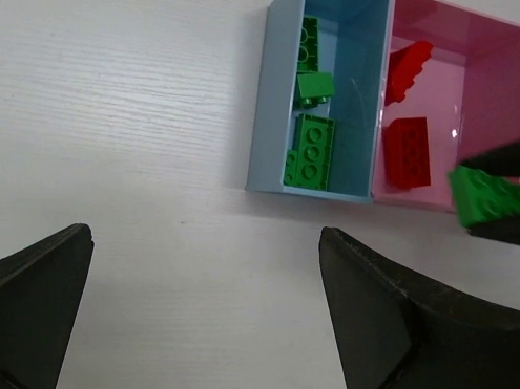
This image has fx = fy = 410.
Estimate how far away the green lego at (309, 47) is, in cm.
34.2
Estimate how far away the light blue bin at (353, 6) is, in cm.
32.6
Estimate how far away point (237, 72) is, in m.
0.355
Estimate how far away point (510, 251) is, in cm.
43.9
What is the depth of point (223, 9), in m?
0.351
